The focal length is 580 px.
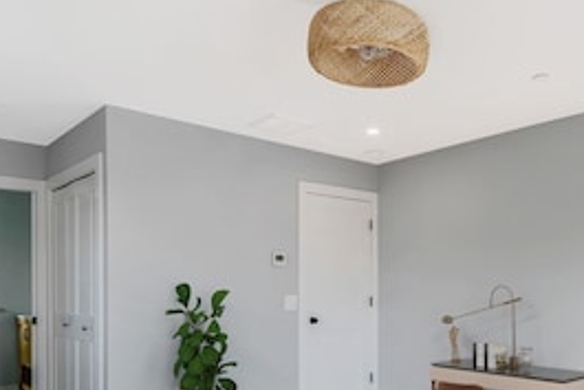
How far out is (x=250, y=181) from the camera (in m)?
5.10

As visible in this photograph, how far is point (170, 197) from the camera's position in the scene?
468 cm

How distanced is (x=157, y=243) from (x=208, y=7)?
2139 mm

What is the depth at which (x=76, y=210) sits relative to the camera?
4994mm

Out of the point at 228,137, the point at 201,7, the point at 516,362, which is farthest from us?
the point at 228,137

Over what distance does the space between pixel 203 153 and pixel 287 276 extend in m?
1.27

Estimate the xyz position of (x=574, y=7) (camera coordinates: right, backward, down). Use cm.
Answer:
(131, -268, -85)

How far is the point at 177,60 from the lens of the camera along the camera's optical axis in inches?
142

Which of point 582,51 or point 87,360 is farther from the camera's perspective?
point 87,360

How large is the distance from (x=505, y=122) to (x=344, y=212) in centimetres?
184

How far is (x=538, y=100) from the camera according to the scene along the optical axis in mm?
3926

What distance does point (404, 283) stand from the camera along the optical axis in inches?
217

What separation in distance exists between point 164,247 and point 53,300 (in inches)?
58.1

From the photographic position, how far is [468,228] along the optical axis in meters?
4.96

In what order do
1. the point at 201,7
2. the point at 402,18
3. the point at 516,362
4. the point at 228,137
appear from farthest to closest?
1. the point at 228,137
2. the point at 516,362
3. the point at 201,7
4. the point at 402,18

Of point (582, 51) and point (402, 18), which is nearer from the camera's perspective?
point (402, 18)

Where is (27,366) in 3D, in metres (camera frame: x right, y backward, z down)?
(-2.85, -6.61, 1.93)

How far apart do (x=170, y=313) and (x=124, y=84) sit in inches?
64.7

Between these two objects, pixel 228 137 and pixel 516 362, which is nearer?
pixel 516 362

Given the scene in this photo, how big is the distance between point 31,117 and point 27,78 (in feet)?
3.11

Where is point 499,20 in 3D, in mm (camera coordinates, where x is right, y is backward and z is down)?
(1019, -2857, -827)

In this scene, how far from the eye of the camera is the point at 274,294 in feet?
16.7

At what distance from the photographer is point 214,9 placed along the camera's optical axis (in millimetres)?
2942
